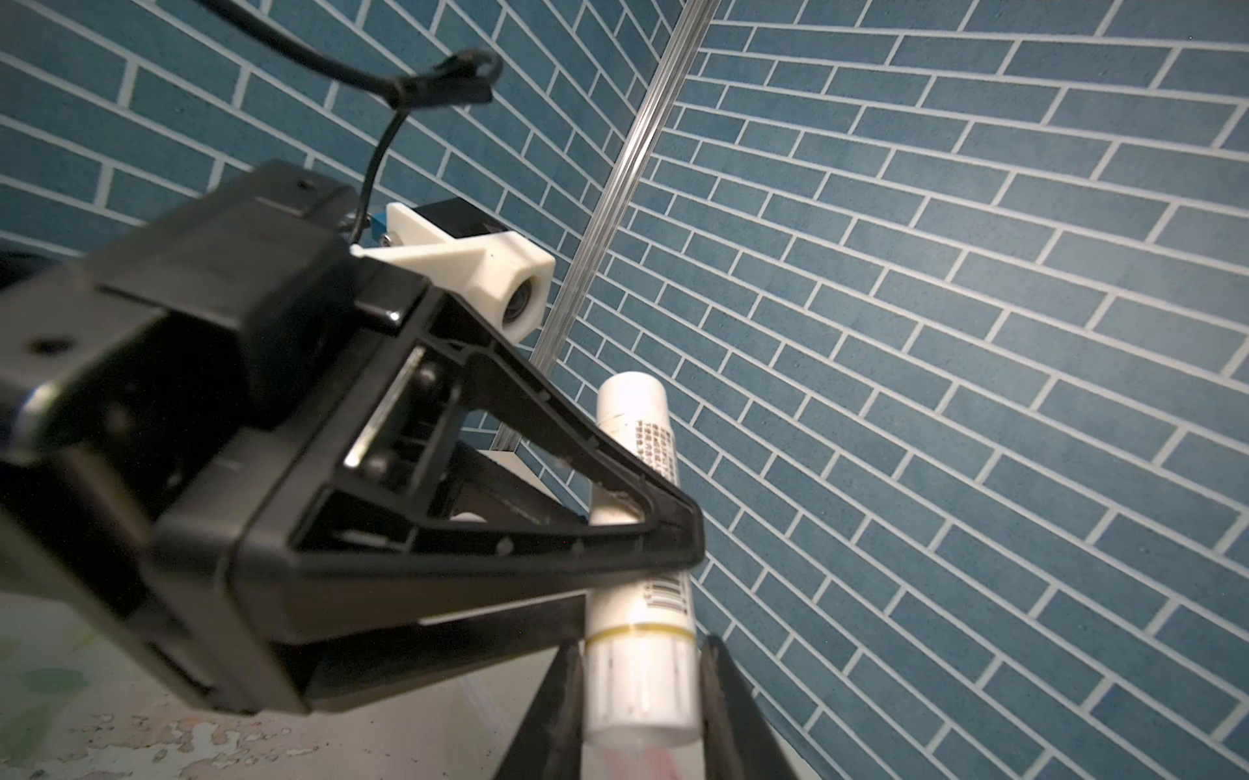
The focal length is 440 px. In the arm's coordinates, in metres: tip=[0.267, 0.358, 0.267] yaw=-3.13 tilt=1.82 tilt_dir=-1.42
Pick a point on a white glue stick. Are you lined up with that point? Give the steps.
White glue stick: pixel (644, 710)
Spot straight below the gripper: (630, 660)
Gap right in the picture ≈ 0.002 m
Gap up in the picture ≈ -0.013 m
Picture right, in the arm's axes = (cos(yaw), sin(yaw)) = (cos(-3.13), sin(-3.13)) = (-1.000, -0.012)
Picture up, in the arm's axes = (-sin(yaw), cos(yaw)) = (0.012, -1.000)
Move = gap right * picture right + gap up * picture up = 0.002 * (-1.000, -0.012) + (-0.013) * (0.012, -1.000) = (-0.002, 0.013) m
New position = tip + move = (0.267, 0.358) + (-0.002, 0.013) = (0.265, 0.371) m
Length of the move = sqrt((-0.002)^2 + 0.013^2) = 0.013 m
Lined up (within 0.02 m)? 0.013 < 0.02, so yes
